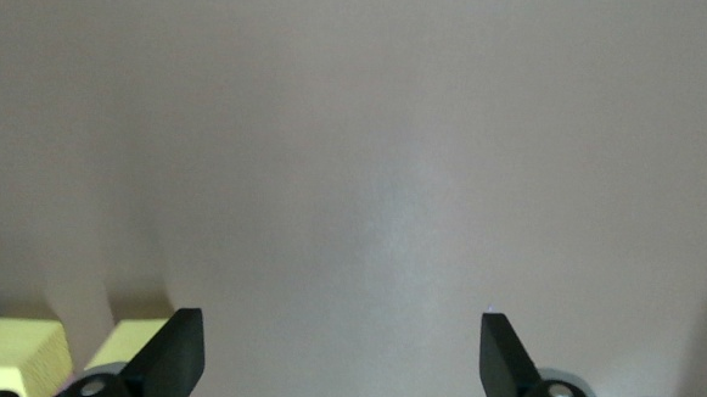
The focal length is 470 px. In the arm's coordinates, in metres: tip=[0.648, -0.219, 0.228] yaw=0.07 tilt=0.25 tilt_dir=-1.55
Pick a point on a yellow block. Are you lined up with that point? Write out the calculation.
Yellow block: at (23, 353)
Where the gripper would land: (362, 140)
Offset right in the picture: about -0.305 m
Offset up in the picture: about -0.182 m
Picture right, in the arm's axes = (cos(yaw), sin(yaw)) = (cos(0.07), sin(0.07)) = (0.998, 0.070)
Picture up, in the arm's axes = (-sin(yaw), cos(yaw)) = (-0.070, 0.998)
Move = offset right * picture right + offset up * picture up = -0.305 * (0.998, 0.070) + (-0.182) * (-0.070, 0.998) = (-0.292, -0.203) m
New position = tip + move = (0.648, -0.219) + (-0.292, -0.203) = (0.356, -0.422) m
Length of the move = sqrt((-0.292)^2 + (-0.203)^2) = 0.356 m
Lined up (within 0.02 m)? 0.356 >= 0.02, so no
